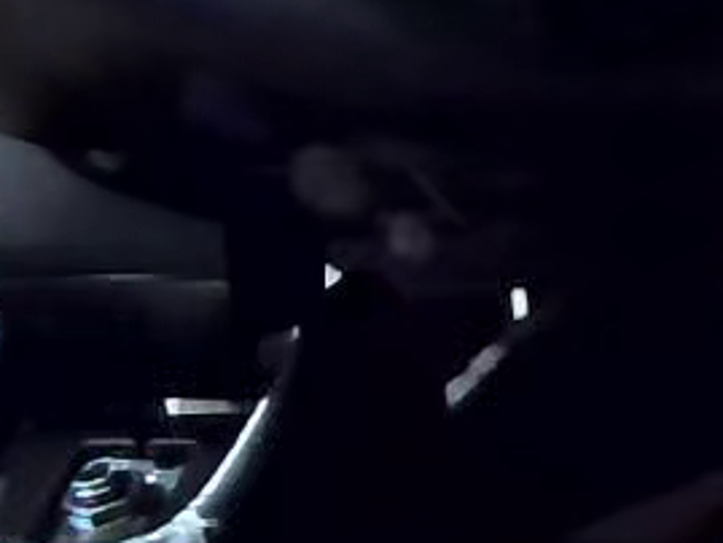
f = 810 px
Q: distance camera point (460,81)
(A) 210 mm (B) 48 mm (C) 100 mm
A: B
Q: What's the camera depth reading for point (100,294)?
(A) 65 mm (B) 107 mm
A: A
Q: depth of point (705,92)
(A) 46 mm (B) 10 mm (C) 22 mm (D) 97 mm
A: A
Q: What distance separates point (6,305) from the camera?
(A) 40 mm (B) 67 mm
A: B
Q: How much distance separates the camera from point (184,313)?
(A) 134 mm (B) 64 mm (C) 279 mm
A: B
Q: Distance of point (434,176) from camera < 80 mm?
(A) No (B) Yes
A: B
